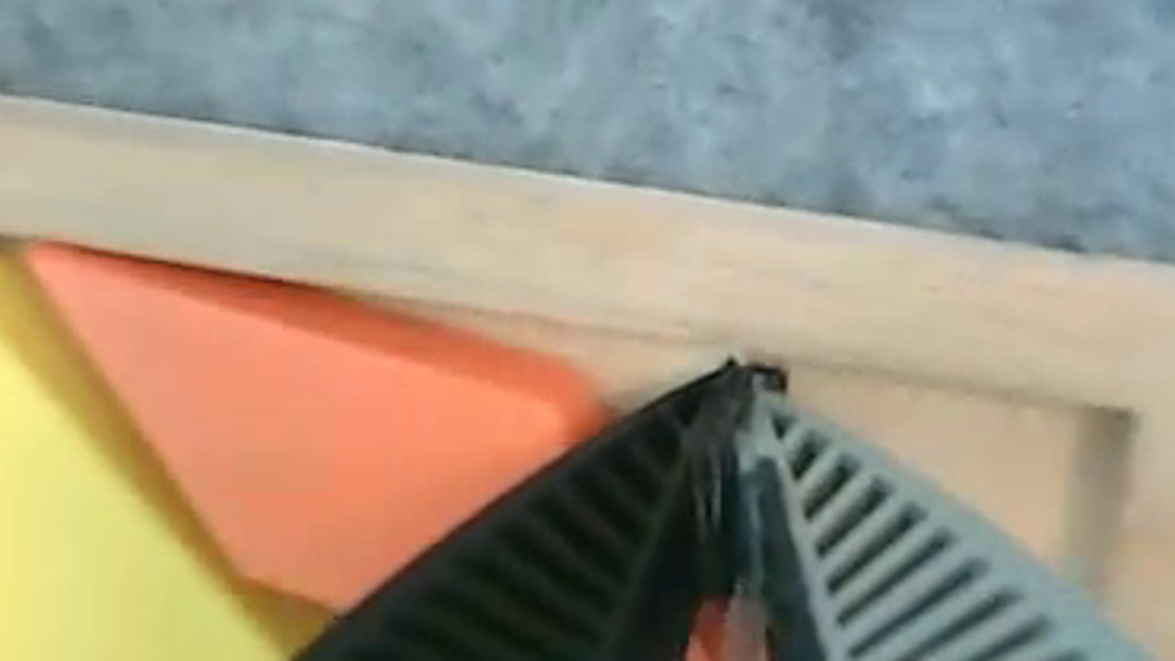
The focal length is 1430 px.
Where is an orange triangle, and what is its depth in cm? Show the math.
Location: (319, 414)
Endpoints: (250, 579), (326, 294)
Size in the image = sqrt((326 - 250)^2 + (579 - 294)^2) = 295 px
True size ≈ 2.8 cm
Depth = focal length * true size / size in the image = 1430 * 2.8 / 295 = 13.6 cm
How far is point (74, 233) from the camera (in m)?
0.12
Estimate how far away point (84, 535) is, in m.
0.13
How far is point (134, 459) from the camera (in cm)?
12.9
